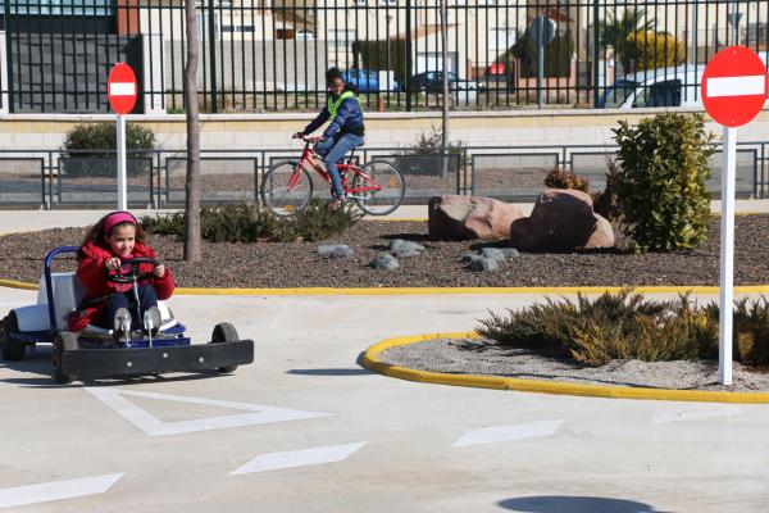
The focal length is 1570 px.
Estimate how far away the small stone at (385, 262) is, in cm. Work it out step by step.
Endpoints: (371, 261), (399, 264)
Actual span ≈ 28.0 cm
Span in pixels = √((399 − 371)² + (264 − 261)²) = 28 px
Depth = focal length × actual span ÷ span in pixels = 1570 × 28.0 ÷ 28 = 1570.0 cm
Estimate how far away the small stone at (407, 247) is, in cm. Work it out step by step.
Endpoints: (389, 243), (425, 249)
Actual span ≈ 38.9 cm
Span in pixels = √((425 − 389)² + (249 − 243)²) = 36 px
Depth = focal length × actual span ÷ span in pixels = 1570 × 38.9 ÷ 36 = 1696.5 cm
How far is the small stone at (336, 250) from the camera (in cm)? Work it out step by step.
Endpoints: (316, 250), (353, 250)
Actual span ≈ 38.7 cm
Span in pixels = 353 − 316 = 37 px
Depth = focal length × actual span ÷ span in pixels = 1570 × 38.7 ÷ 37 = 1642.1 cm
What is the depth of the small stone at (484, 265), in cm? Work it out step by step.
Endpoints: (469, 264), (500, 264)
Actual span ≈ 30.4 cm
Span in pixels = 500 − 469 = 31 px
Depth = focal length × actual span ÷ span in pixels = 1570 × 30.4 ÷ 31 = 1539.6 cm
